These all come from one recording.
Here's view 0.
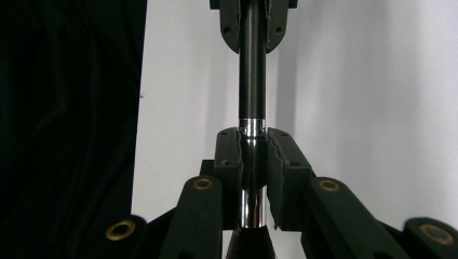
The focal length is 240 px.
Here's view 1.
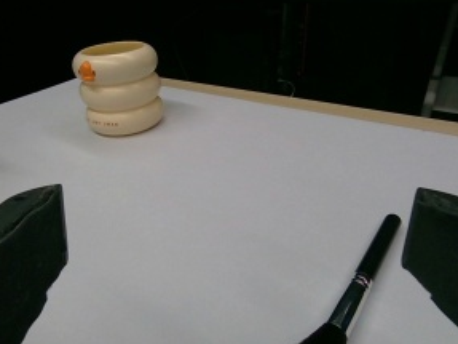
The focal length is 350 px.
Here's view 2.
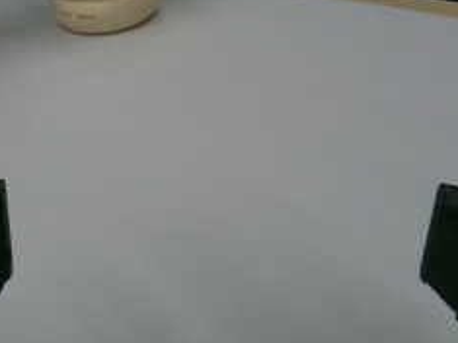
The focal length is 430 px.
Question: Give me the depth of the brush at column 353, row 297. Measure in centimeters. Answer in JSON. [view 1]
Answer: {"value_cm": 20.6}

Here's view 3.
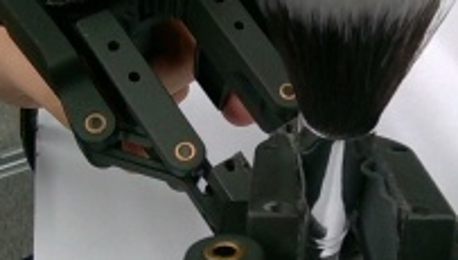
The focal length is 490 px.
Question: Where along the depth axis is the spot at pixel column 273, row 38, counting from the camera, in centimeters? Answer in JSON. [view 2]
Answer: {"value_cm": 35.6}

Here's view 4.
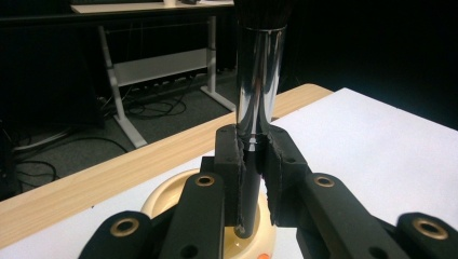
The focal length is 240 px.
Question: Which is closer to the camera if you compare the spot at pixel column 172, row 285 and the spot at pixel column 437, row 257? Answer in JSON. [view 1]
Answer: {"value": "spot at pixel column 437, row 257"}

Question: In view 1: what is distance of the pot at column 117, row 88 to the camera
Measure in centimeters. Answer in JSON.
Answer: {"value_cm": 39.1}

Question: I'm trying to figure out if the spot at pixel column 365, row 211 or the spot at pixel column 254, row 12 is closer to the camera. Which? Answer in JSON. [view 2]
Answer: {"value": "spot at pixel column 365, row 211"}

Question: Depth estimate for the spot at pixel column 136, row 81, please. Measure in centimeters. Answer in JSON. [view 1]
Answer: {"value_cm": 40.2}

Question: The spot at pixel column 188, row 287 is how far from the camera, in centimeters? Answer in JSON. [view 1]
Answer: {"value_cm": 22.5}

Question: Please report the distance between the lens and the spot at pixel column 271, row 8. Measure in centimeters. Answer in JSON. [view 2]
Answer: {"value_cm": 40.3}

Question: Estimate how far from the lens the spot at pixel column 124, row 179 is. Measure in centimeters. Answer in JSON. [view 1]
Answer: {"value_cm": 34.0}

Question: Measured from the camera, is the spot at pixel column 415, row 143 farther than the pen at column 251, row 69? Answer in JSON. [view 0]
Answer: {"value": true}

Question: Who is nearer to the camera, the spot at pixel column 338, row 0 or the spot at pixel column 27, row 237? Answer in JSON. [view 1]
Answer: {"value": "spot at pixel column 27, row 237"}

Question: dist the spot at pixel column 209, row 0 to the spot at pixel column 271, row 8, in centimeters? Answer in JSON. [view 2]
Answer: {"value_cm": 6.6}

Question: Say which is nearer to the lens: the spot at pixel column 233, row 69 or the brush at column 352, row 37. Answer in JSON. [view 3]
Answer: {"value": "brush at column 352, row 37"}

